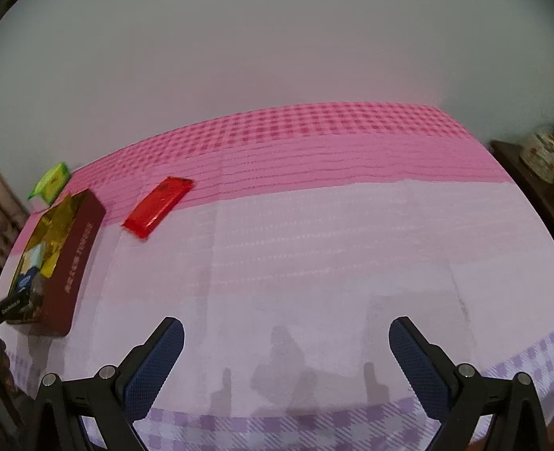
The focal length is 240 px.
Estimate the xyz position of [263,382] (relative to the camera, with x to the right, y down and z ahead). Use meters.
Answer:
(-0.012, 0.119, 0.158)

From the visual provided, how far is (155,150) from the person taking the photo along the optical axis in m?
0.465

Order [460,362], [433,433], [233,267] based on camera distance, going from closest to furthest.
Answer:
[433,433]
[460,362]
[233,267]

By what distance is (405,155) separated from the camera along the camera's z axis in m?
0.324

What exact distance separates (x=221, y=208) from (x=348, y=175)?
0.167 metres

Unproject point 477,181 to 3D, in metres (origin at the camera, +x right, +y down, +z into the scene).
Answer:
(0.301, -0.075, 0.273)

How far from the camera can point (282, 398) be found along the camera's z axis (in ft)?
0.483

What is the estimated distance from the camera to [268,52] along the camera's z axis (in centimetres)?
40.7

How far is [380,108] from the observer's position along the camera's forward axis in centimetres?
45.1

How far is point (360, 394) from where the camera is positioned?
140 millimetres

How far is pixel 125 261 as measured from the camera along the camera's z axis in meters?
0.263

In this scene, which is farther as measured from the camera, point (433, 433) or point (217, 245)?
point (217, 245)

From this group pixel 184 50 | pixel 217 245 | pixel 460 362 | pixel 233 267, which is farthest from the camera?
pixel 184 50

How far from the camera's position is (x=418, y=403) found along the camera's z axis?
0.123 m

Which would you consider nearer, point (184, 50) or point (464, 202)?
point (464, 202)

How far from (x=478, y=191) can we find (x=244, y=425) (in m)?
0.394

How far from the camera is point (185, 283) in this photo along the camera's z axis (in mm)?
230

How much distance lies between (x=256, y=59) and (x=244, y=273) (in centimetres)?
43.4

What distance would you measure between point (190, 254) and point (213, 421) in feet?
0.563

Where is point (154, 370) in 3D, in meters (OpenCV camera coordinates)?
(-0.047, 0.053, 0.072)

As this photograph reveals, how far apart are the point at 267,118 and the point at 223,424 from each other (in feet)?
1.603

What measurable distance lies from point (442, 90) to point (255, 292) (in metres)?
0.618

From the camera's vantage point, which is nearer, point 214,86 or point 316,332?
point 316,332
